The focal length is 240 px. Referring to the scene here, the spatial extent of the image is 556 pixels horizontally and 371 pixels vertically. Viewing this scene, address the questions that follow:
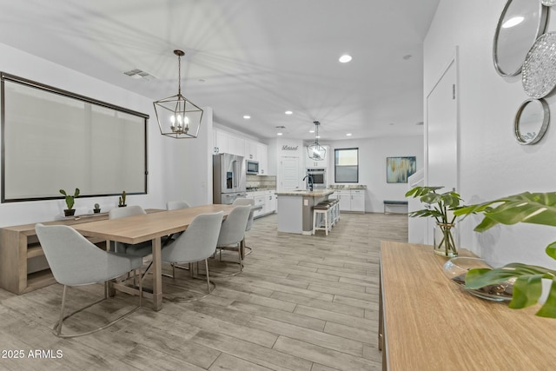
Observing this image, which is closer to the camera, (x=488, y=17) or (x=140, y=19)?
(x=488, y=17)

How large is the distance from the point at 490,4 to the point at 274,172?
7.12m

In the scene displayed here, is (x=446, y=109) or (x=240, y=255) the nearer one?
(x=446, y=109)

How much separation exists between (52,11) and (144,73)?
1.17 m

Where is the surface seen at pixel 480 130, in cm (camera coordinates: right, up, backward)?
(115, 31, -136)

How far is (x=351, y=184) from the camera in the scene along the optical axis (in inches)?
340

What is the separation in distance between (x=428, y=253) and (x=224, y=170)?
445 cm

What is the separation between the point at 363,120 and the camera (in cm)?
602

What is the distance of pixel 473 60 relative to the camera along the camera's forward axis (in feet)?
4.79

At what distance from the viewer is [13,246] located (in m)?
2.50

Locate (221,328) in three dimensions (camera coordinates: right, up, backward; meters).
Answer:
(-0.43, -1.11, -1.87)

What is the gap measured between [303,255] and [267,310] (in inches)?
62.3

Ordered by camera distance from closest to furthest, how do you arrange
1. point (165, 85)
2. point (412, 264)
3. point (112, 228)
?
point (412, 264) → point (112, 228) → point (165, 85)

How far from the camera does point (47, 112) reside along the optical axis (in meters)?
3.10

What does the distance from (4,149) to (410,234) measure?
5362 millimetres

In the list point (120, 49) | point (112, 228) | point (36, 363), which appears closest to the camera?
point (36, 363)

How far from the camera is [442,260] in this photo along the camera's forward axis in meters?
1.28

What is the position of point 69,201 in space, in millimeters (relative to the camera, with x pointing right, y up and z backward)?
(-2670, -200, -3078)

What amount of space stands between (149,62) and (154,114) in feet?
5.60

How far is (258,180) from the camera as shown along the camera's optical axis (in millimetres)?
7953

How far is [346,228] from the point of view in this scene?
5.72m

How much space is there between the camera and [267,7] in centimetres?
212

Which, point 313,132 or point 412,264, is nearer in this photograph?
point 412,264
